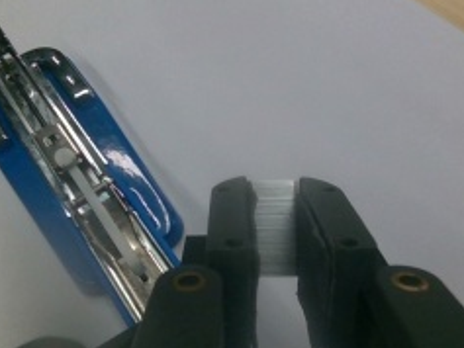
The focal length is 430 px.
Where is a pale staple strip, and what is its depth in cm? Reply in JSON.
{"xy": [275, 223], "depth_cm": 11.0}
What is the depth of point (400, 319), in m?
0.061
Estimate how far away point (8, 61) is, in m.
0.190
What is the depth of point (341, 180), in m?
0.189
